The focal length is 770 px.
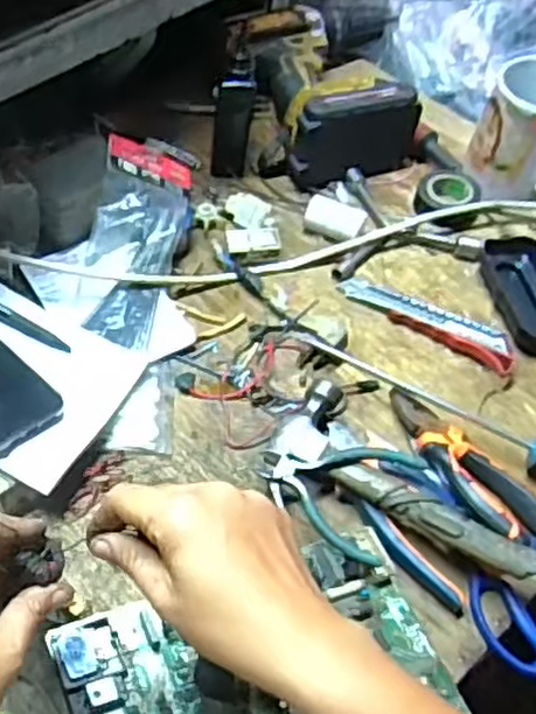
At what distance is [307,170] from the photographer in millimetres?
788

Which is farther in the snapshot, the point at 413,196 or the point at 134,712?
the point at 413,196

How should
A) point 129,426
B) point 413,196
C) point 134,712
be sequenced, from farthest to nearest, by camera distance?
1. point 413,196
2. point 129,426
3. point 134,712

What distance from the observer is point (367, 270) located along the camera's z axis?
2.460ft

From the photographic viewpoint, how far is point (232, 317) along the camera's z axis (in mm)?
701

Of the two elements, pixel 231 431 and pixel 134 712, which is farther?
pixel 231 431

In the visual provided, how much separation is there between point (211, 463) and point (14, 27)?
0.459 m

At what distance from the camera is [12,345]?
23.48 inches

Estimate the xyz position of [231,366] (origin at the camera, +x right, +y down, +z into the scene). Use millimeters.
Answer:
(-33, 11, 657)

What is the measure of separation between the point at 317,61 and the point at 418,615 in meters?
0.577

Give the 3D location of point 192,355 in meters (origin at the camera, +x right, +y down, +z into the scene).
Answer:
(-0.066, 0.001, 0.660)

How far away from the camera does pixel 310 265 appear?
0.742 meters

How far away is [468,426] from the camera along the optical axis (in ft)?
2.121

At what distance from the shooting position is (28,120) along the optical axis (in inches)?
35.30

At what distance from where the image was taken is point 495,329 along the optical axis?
2.319ft

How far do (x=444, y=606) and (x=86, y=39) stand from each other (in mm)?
623

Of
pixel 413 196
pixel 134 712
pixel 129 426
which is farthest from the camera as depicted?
pixel 413 196

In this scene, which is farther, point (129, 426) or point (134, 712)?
point (129, 426)

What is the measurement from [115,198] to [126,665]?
0.406 metres

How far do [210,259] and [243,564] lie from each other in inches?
17.04

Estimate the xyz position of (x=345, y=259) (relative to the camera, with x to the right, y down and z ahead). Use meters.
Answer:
(0.063, -0.082, 0.749)

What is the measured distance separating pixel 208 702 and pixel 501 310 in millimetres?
424

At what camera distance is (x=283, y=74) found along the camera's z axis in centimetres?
84.6
